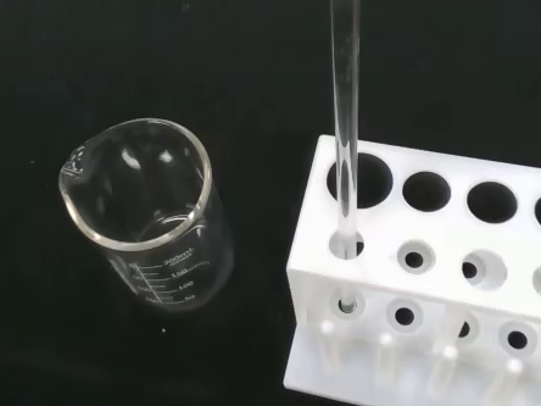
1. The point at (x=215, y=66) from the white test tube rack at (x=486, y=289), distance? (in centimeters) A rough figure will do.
25 cm
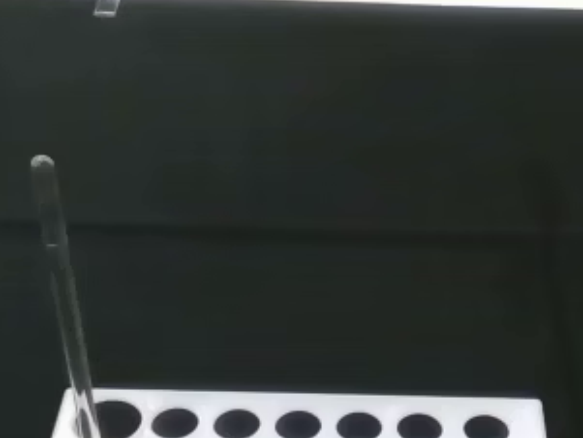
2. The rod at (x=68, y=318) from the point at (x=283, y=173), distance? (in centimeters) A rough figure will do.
40 cm
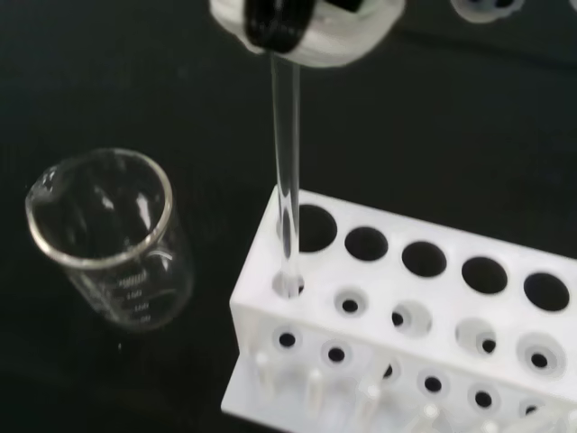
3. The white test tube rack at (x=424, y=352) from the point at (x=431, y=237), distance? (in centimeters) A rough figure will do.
6 cm
